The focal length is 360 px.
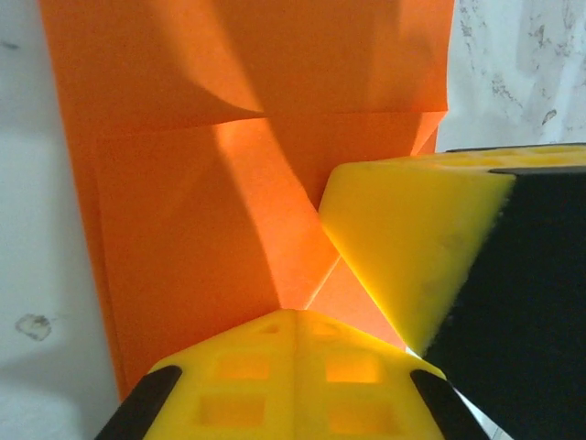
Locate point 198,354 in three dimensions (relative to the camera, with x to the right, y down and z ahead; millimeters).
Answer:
(-18, 26, 68)

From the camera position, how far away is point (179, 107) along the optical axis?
6.1 cm

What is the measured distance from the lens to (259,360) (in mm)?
69

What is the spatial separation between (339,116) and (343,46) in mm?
15

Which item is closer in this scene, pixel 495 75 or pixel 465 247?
pixel 465 247

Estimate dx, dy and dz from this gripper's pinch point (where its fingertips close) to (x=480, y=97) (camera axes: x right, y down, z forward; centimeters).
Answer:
(6.3, -7.1, 2.6)

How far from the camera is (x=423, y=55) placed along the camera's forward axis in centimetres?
9.6

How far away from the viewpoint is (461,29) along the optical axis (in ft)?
0.34

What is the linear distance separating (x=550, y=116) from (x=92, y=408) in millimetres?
203

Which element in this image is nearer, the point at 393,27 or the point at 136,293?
the point at 136,293

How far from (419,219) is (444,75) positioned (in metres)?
0.06

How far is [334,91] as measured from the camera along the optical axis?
0.08 m

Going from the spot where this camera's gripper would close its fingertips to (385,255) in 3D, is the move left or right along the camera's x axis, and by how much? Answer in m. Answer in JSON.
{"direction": "right", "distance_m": 0.017}

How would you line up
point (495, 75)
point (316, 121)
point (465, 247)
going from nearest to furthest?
1. point (465, 247)
2. point (316, 121)
3. point (495, 75)

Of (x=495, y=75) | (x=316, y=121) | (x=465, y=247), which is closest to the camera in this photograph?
(x=465, y=247)

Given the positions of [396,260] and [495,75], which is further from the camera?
[495,75]

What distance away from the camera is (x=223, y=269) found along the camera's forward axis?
0.07m

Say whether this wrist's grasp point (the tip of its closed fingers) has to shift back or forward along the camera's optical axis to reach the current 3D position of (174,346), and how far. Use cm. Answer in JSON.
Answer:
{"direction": "back", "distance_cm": 2.2}

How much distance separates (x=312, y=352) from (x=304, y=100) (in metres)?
0.05

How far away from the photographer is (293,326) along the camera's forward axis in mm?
80

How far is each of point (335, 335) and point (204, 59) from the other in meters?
0.06

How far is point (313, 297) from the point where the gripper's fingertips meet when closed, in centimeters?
1.0

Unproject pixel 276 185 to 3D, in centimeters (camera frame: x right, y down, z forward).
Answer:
(-0.3, -0.7, 7.7)

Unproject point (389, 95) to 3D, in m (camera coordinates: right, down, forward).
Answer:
(0.025, -0.032, 0.092)

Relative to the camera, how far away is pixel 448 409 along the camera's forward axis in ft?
0.17

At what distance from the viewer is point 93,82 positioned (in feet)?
0.17

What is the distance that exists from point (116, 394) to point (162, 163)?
4.6 cm
